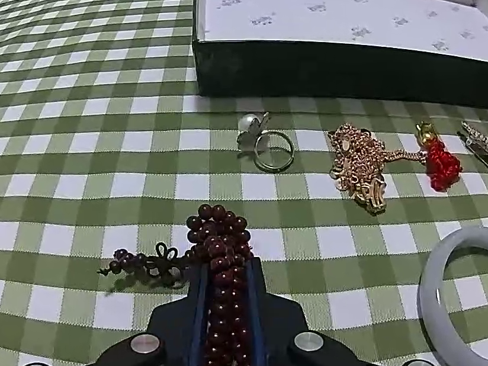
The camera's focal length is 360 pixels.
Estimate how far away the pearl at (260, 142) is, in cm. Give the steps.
True span ≈ 3.2 cm
Edges: (238, 118), (285, 170)
Span in pixels = √((285 − 238)² + (170 − 118)²) = 70 px
Depth = focal length × true span / span in pixels = 360 × 3.2 / 70 = 16.5 cm
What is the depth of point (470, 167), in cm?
16.7
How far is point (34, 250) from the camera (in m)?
0.137
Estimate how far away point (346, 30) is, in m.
0.254
